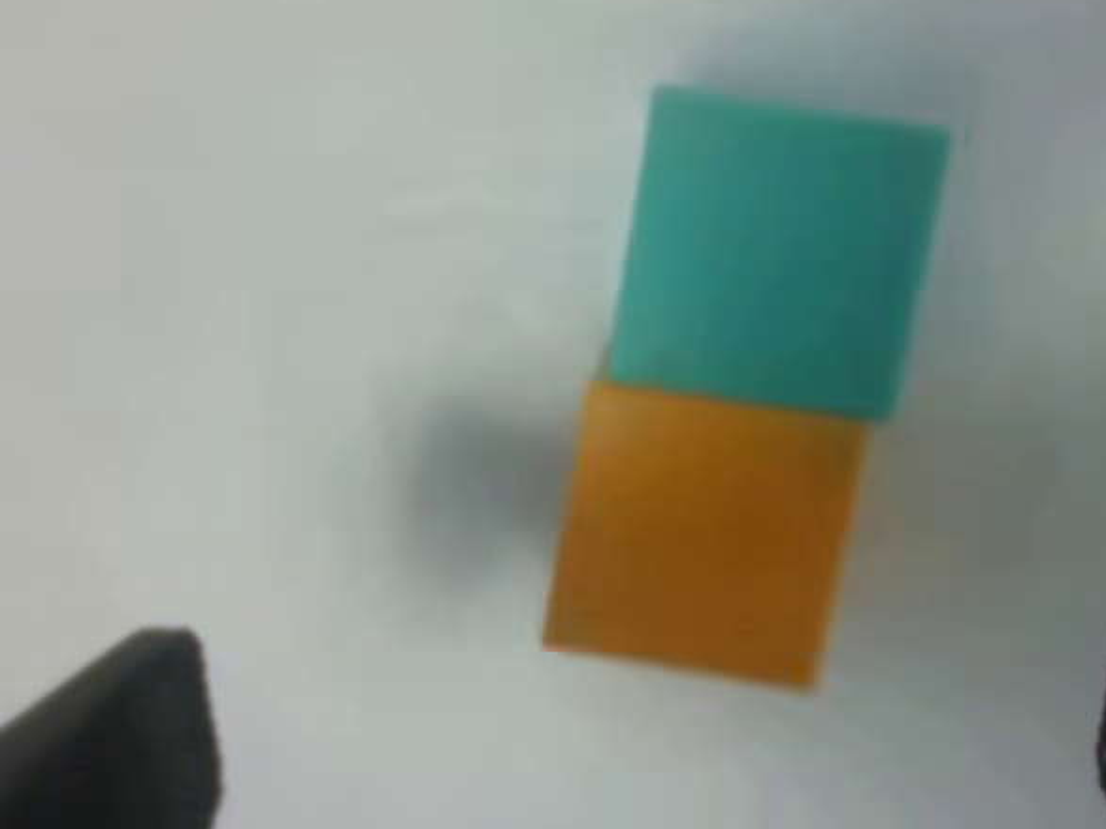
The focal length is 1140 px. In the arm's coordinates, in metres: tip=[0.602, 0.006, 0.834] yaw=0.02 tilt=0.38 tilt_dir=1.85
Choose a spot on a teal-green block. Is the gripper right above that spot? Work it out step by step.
Teal-green block: pixel (784, 225)
Where the gripper would land: (643, 594)
Error right in the picture ≈ 0.018 m
Error up in the picture ≈ 0.050 m
Picture right, in the arm's axes = (cos(yaw), sin(yaw)) = (cos(0.02), sin(0.02)) = (1.000, 0.020)
Picture up, in the arm's axes = (-sin(yaw), cos(yaw)) = (-0.020, 1.000)
Move = error right × picture right + error up × picture up = 0.018 × (1.000, 0.020) + 0.050 × (-0.020, 1.000) = (0.017, 0.050) m
Target = tip + move = (0.602, 0.006) + (0.017, 0.050) = (0.619, 0.056) m
Length of the move = √(0.017² + 0.050²) = 0.053 m
Lined up (within 0.02 m)? 0.053 ≥ 0.02, so no
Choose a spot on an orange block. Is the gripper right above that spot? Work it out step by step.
Orange block: pixel (709, 513)
Where the gripper would land: (643, 594)
Error right in the picture ≈ 0.008 m
Error up in the picture ≈ 0.011 m
Picture right, in the arm's axes = (cos(yaw), sin(yaw)) = (cos(0.02), sin(0.02)) = (1.000, 0.020)
Picture up, in the arm's axes = (-sin(yaw), cos(yaw)) = (-0.020, 1.000)
Move = error right × picture right + error up × picture up = 0.008 × (1.000, 0.020) + 0.011 × (-0.020, 1.000) = (0.008, 0.011) m
Target = tip + move = (0.602, 0.006) + (0.008, 0.011) = (0.610, 0.017) m
Length of the move = √(0.008² + 0.011²) = 0.014 m
Lined up (within 0.02 m)? 0.014 < 0.02, so yes
